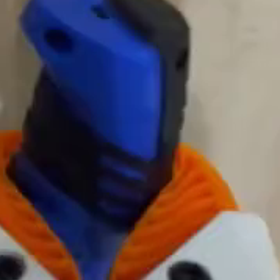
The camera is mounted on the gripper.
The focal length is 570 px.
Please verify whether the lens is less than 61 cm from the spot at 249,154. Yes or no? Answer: Yes.
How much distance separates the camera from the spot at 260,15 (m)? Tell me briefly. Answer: In camera coordinates, the spot at 260,15 has a depth of 0.269 m.
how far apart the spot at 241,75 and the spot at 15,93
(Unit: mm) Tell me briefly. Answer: The spot at 241,75 and the spot at 15,93 are 113 mm apart.
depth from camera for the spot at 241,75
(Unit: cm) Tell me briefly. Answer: The distance between the lens and the spot at 241,75 is 28.4 cm.
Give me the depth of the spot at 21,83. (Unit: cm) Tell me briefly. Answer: Along the camera's viewing axis, the spot at 21,83 is 23.5 cm out.
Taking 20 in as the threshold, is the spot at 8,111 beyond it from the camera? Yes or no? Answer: No.
